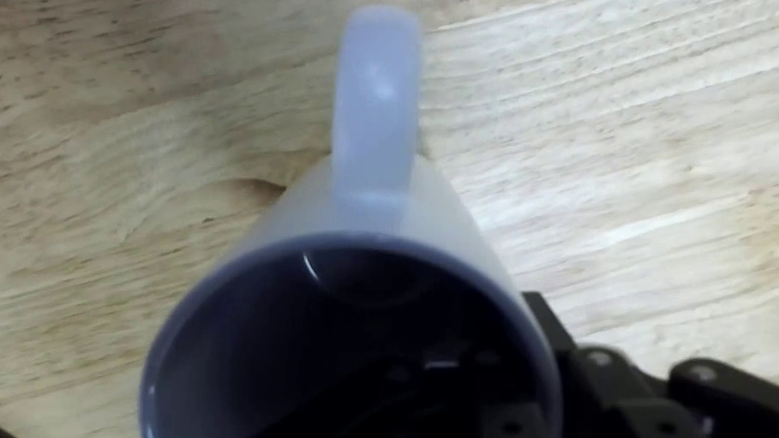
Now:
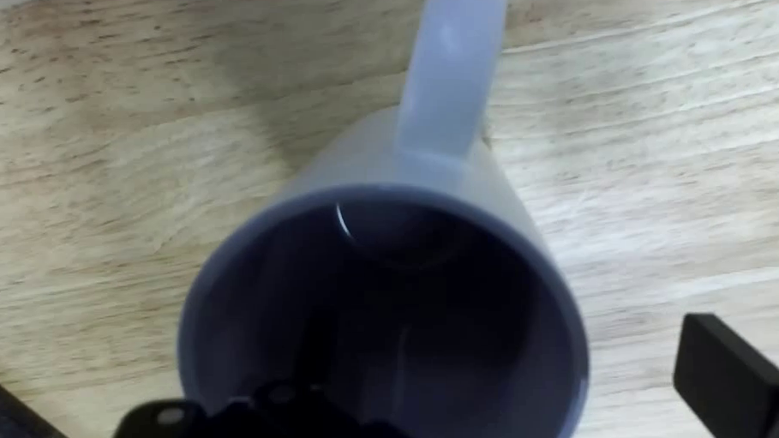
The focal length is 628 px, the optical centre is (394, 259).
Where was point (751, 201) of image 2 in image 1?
[661, 150]
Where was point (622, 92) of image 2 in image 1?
[544, 59]
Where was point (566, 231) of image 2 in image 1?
[508, 191]
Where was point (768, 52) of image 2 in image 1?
[661, 18]
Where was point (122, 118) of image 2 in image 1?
[82, 112]
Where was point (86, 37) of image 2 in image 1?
[43, 34]
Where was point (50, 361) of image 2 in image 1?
[12, 368]
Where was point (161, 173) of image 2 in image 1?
[123, 164]
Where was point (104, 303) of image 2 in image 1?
[69, 301]
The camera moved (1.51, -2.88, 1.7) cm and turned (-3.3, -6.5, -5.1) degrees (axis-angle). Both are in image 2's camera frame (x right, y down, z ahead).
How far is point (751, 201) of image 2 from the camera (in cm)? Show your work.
Match in image 1: (661, 150)
Lens distortion: small
Corrected for the turn = (661, 150) rotated by (3.3, 6.5, 5.1) degrees = (765, 134)
Parallax in y = 134 - 201 = -67 px
Pixels from centre = 134 - 259 = -125 px
Depth = (focal length * move down - pixels from centre * move ahead) / parallax = (628 * (-2.88) - (-125) * 1.7) / (-67) = (-1808.64 - (-212.5)) / (-67) = -1596.14 / (-67) = 23.8 cm
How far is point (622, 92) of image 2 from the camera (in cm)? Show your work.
Match in image 1: (544, 59)
Lens distortion: small
Corrected for the turn = (544, 59) rotated by (3.3, 6.5, 5.1) degrees = (646, 29)
Parallax in y = 29 - 92 = -63 px
Pixels from centre = 29 - 259 = -230 px
Depth = (focal length * move down - pixels from centre * move ahead) / parallax = (628 * (-2.88) - (-230) * 1.7) / (-63) = (-1808.64 - (-391)) / (-63) = -1417.64 / (-63) = 22.5 cm
